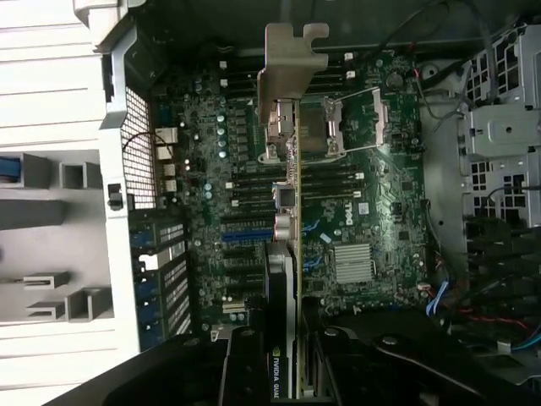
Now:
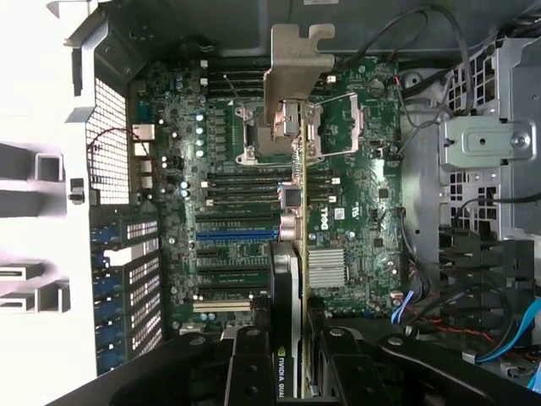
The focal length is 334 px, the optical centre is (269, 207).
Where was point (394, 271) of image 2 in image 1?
[420, 263]
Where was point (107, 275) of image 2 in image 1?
[143, 279]
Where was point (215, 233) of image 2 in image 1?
[241, 233]
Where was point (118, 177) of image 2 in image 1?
[145, 181]
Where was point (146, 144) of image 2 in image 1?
[170, 147]
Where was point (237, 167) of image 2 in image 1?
[259, 167]
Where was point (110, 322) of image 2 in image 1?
[148, 327]
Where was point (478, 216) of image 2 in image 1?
[504, 204]
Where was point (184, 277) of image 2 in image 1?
[211, 278]
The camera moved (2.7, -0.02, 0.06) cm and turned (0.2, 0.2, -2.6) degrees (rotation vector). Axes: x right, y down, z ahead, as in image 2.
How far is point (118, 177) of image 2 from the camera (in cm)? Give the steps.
Match in image 1: (145, 181)
Lens distortion: small
Without the rotation = (145, 181) rotated by (-0.2, -0.2, 2.6) degrees = (145, 177)
Shift in x = 145 − 118 = 27 px
Pixels from centre = 145 − 269 = -124 px
Depth = (focal length × move right − pixels from centre × move ahead) / shift = (334 × 2.7 − (-124) × 0.06) / 27 = (901.8 − (-7.44)) / 27 = 909.24 / 27 = 33.7 cm
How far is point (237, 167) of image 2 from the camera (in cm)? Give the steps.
Match in image 1: (259, 167)
Lens distortion: small
Without the rotation = (259, 167) rotated by (-0.2, -0.2, 2.6) degrees = (260, 168)
Shift in x = 260 − 237 = 23 px
Pixels from centre = 260 − 269 = -9 px
Depth = (focal length × move right − pixels from centre × move ahead) / shift = (334 × 2.7 − (-9) × 0.06) / 23 = (901.8 − (-0.54)) / 23 = 902.34 / 23 = 39.2 cm
